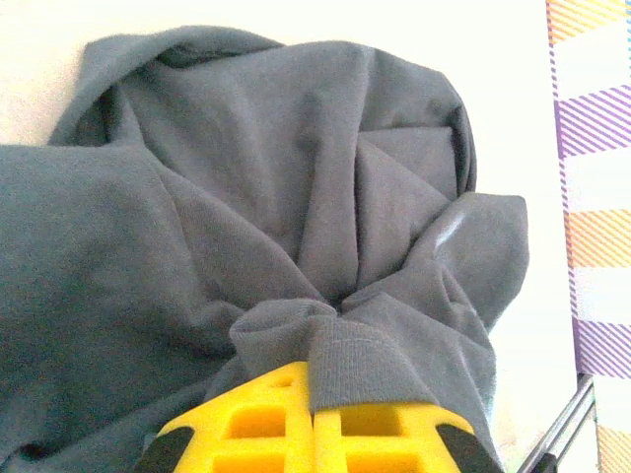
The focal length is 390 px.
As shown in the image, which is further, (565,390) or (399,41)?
(565,390)

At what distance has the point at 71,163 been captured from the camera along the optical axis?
119 millimetres

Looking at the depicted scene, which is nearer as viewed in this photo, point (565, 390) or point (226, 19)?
point (226, 19)

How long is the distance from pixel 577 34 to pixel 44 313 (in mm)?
731

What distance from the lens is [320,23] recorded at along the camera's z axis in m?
0.243

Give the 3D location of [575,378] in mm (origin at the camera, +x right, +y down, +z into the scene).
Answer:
(385, 205, 556)

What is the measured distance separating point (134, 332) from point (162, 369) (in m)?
0.019

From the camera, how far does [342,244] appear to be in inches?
7.45

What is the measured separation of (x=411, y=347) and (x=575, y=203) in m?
0.594

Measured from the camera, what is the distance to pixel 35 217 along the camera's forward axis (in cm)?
10.8

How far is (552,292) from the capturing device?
0.506 metres

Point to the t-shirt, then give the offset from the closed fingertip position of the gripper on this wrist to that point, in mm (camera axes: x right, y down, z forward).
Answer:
(246, 177), offset (-30, -63, 90)

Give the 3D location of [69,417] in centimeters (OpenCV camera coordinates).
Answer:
(-8.0, 6.0, 12.7)

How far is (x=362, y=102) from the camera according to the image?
21.5cm

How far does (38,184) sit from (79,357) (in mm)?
56

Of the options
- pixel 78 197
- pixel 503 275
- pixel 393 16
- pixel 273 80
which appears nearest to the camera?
pixel 78 197

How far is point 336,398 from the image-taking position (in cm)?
7.0

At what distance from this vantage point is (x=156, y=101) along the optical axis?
0.522 ft
